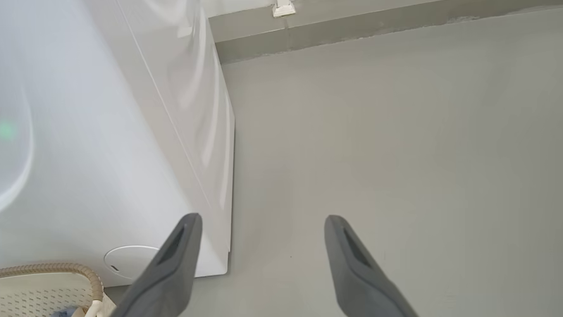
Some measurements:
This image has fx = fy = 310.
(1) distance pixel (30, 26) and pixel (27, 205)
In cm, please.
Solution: 20.8
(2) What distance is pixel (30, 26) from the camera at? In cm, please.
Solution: 18.9
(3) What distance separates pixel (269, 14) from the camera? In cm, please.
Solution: 99.3
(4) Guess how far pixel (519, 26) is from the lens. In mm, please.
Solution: 894
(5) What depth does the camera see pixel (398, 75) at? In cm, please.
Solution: 79.6
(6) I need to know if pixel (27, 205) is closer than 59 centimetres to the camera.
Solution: yes
